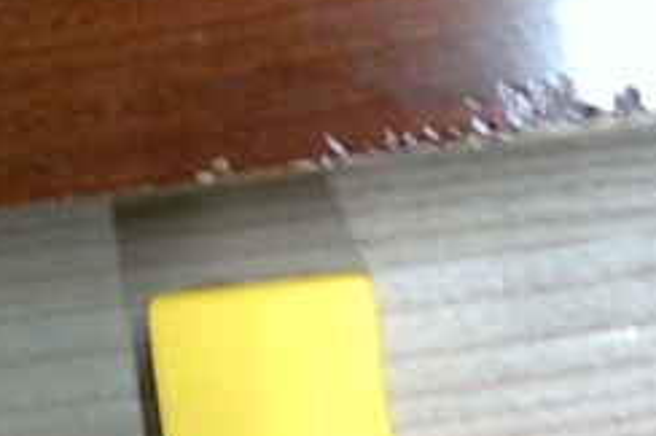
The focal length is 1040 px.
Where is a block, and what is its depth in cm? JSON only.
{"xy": [272, 396], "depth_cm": 22.3}
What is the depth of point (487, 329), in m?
0.28
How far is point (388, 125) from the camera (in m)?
0.19
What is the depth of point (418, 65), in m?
0.19
